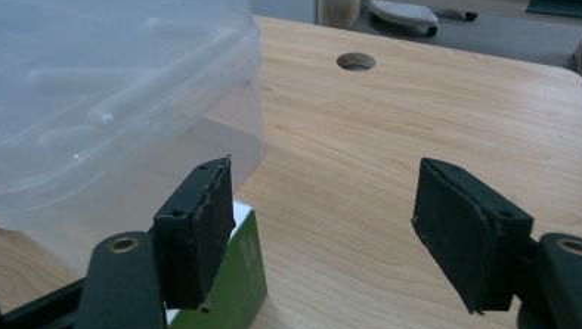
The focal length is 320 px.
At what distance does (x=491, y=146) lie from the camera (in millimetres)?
285

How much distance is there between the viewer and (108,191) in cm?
14.8

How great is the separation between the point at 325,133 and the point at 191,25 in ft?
0.554

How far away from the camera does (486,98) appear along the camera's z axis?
338mm

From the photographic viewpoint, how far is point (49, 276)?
0.725 ft

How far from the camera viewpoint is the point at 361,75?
381 mm

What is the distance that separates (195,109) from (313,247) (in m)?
0.121

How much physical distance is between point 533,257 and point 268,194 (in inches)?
8.19

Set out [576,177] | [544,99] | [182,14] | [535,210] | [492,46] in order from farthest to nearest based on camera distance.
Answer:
[492,46]
[544,99]
[576,177]
[535,210]
[182,14]

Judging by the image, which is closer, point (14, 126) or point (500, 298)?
point (500, 298)

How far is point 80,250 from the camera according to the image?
171 mm

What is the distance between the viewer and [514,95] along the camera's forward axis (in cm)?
34.0

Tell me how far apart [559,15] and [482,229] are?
4.709 ft

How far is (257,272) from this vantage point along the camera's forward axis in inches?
6.59

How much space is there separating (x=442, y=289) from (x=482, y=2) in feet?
4.295

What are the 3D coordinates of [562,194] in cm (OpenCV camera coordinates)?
(21.1, 2.3, 24.5)

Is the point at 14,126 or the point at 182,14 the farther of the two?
the point at 182,14

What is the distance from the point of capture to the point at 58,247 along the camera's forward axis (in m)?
0.169

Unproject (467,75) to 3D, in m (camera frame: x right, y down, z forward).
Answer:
(0.208, -0.105, 0.371)

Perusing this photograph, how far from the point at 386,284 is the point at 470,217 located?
5.83 inches

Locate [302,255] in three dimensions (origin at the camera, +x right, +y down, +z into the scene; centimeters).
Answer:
(0.8, 6.3, 22.1)

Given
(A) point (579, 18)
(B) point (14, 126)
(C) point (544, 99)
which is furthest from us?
(A) point (579, 18)

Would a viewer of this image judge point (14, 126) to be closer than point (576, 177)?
Yes
